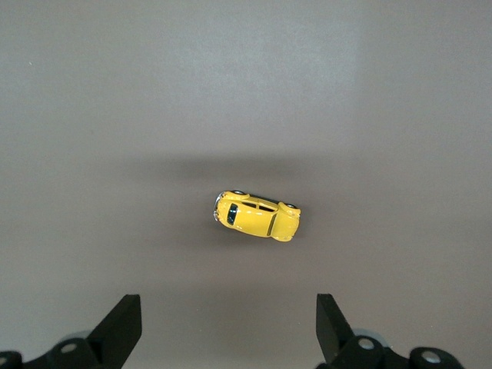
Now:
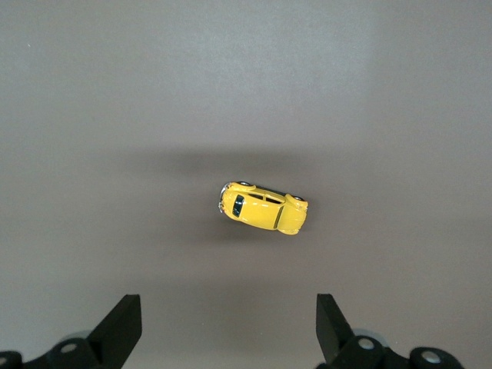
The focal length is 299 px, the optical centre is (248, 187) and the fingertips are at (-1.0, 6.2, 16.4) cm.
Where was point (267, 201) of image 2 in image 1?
[261, 210]
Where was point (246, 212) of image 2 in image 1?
[240, 220]
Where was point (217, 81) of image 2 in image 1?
[210, 95]
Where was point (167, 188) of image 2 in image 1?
[164, 197]
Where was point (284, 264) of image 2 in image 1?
[279, 270]
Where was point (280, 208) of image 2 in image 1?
[273, 216]
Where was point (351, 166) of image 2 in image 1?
[343, 173]
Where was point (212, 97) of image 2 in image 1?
[206, 109]
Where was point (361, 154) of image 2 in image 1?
[353, 162]
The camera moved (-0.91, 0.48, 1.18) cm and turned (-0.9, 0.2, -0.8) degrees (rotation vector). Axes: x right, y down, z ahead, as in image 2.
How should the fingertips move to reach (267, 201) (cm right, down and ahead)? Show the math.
Match in image 1: (261, 210)
Lens distortion: small
Without the rotation = (261, 210) rotated by (0.9, -0.2, 0.8) degrees = (260, 205)
Parallax in x = 260 - 267 = -7 px, too small to triangulate
Depth ≈ 34.5 cm
Right of the camera = (x - centre x) × depth / focal length = (267 - 248) × 34.5 / 299 = 2.2 cm
Down from the camera = (y - centre y) × depth / focal length = (201 - 187) × 34.5 / 299 = 1.6 cm
Offset = (right, down, depth) - fingertips = (2.2, 1.6, 34.5) - (-1.0, 6.2, 16.4) = (3.2, -4.6, 18.1) cm
Between the fingers? no
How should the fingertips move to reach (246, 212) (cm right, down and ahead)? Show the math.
Match in image 1: (240, 220)
Lens distortion: small
Without the rotation = (240, 220) rotated by (0.9, -0.2, 0.8) degrees = (239, 215)
Parallax in x = 239 - 246 = -7 px, too small to triangulate
Depth ≈ 34.7 cm
Right of the camera = (x - centre x) × depth / focal length = (246 - 248) × 34.7 / 299 = -0.2 cm
Down from the camera = (y - centre y) × depth / focal length = (212 - 187) × 34.7 / 299 = 2.9 cm
Offset = (right, down, depth) - fingertips = (-0.2, 2.9, 34.7) - (-1.0, 6.2, 16.4) = (0.8, -3.3, 18.3) cm
Between the fingers? no
